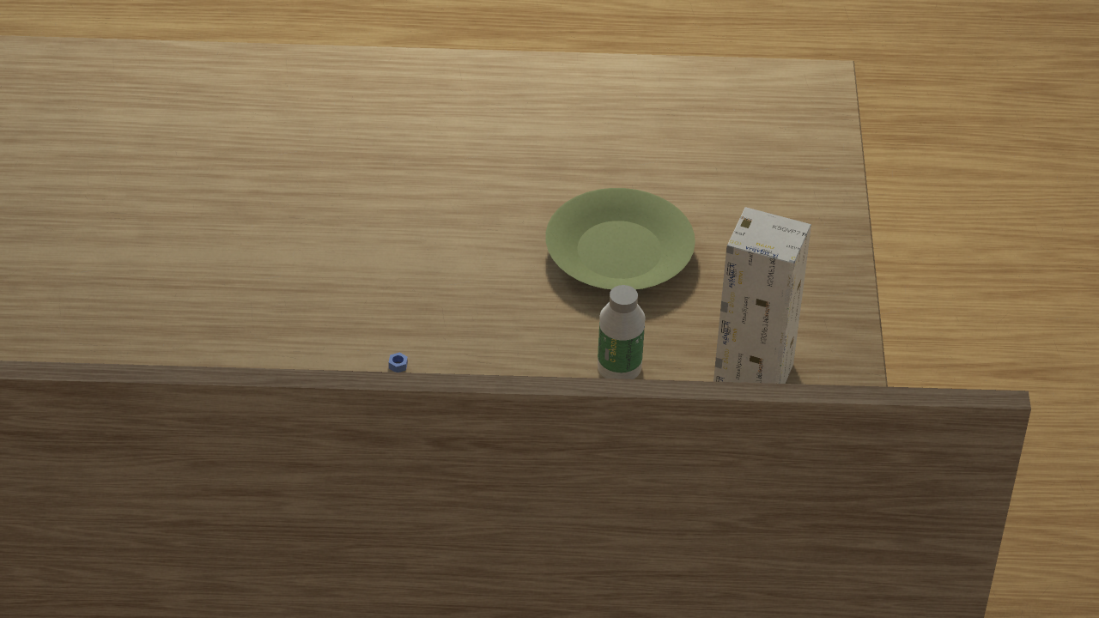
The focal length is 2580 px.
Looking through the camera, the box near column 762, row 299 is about 9 feet away.
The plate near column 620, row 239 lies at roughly 10 feet from the camera.
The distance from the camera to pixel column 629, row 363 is 9 feet.
